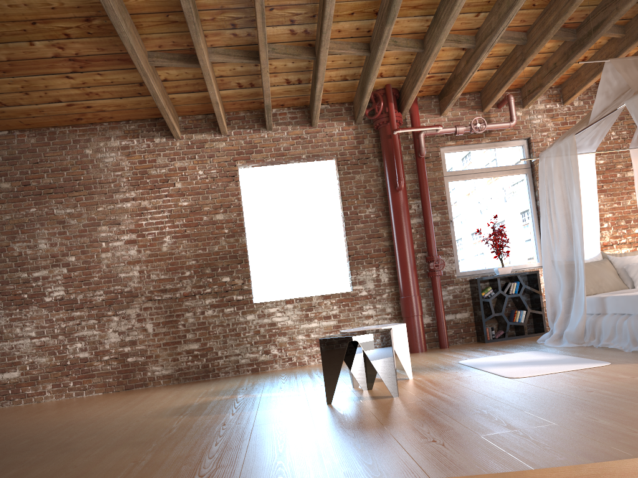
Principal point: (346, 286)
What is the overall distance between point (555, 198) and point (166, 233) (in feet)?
15.2

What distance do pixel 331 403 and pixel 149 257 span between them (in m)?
3.91

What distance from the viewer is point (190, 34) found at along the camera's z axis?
479 cm

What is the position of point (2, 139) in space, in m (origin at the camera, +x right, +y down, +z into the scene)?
(-4.25, -1.82, 6.78)

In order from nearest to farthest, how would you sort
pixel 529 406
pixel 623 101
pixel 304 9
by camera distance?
pixel 529 406 < pixel 304 9 < pixel 623 101

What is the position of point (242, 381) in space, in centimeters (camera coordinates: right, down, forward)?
(-116, 107, 618)

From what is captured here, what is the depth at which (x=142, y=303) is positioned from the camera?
6.87m

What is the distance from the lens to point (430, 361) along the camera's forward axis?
583cm

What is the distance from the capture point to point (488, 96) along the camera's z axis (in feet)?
23.8

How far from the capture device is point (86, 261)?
682 centimetres

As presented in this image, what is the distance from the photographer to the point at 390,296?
724 centimetres

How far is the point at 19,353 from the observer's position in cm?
668

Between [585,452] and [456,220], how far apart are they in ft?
18.1

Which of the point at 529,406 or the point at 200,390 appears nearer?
the point at 529,406

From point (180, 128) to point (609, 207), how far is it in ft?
19.3

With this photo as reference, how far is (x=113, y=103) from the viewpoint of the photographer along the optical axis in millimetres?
6441

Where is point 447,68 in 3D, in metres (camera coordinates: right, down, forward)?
(1.22, -2.65, 6.68)

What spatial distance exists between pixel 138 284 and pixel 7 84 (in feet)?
8.38

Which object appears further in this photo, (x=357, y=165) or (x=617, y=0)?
(x=357, y=165)

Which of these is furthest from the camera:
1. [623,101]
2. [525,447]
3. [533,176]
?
[533,176]

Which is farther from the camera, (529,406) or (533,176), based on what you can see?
(533,176)

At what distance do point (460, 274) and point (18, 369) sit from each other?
5.70 meters

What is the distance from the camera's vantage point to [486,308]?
7.24m
